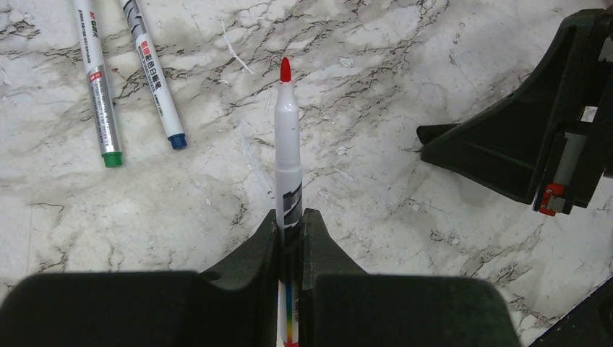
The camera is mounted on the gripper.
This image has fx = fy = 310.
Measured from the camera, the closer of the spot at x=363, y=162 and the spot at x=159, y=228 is the spot at x=159, y=228.
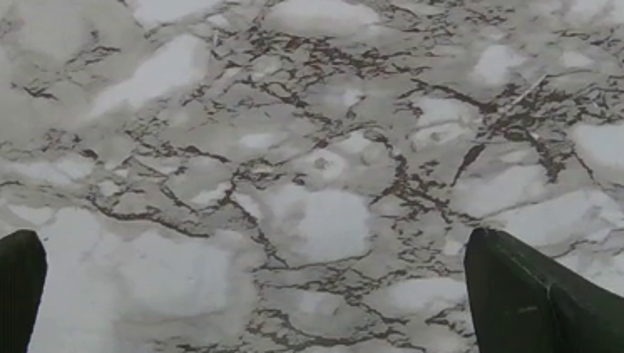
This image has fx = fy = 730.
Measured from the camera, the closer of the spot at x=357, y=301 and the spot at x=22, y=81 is the spot at x=357, y=301.
